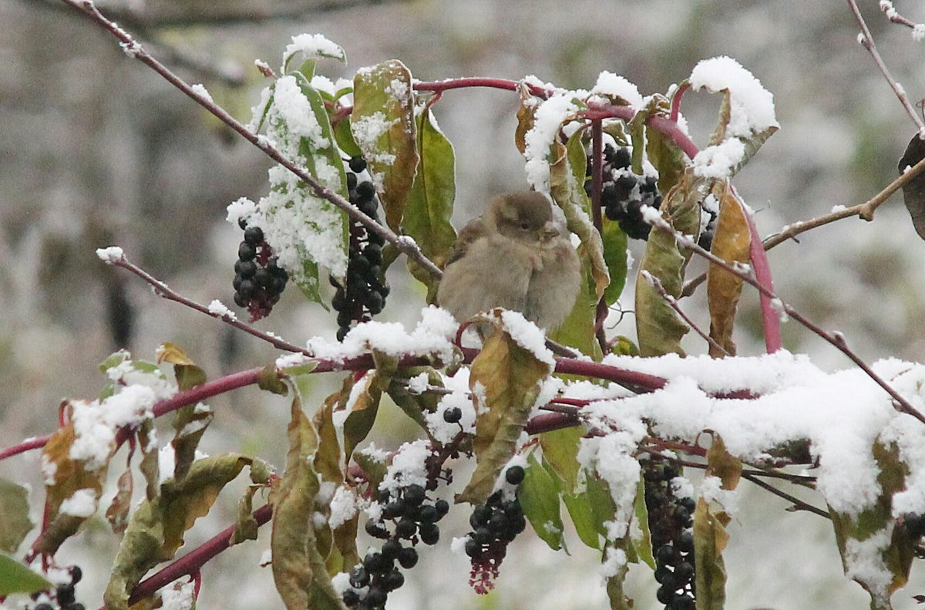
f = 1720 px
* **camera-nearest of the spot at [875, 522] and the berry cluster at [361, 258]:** the spot at [875, 522]
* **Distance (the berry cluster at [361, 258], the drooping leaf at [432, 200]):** 9 centimetres
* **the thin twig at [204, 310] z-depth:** 104 centimetres
